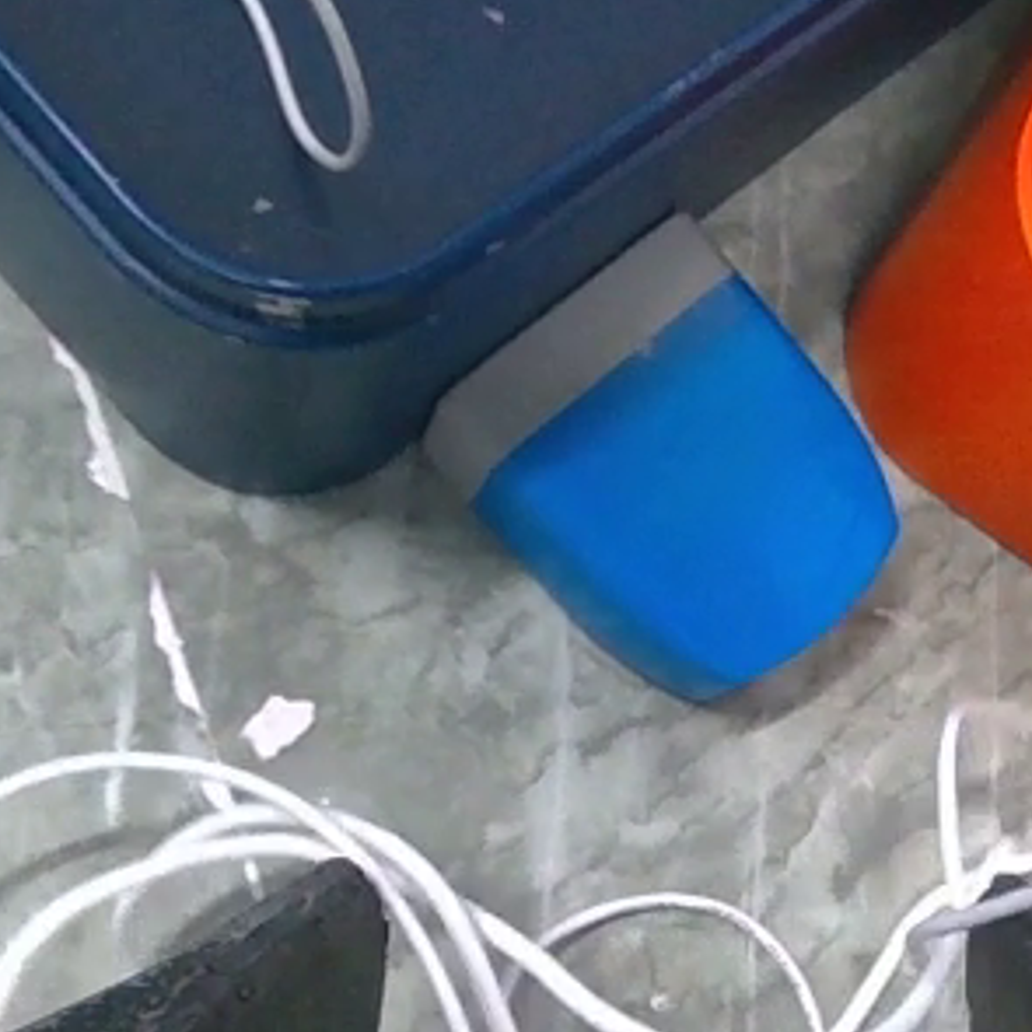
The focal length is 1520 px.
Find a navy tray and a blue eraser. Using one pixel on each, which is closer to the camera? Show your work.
Navy tray: at (617, 33), depth: about 21.2 cm
Blue eraser: at (645, 439), depth: about 18.5 cm
Comparison: 18.5 < 21.2
Closer to the camera: blue eraser
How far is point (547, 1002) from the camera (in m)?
0.193
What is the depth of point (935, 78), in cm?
23.1
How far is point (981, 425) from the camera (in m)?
0.200
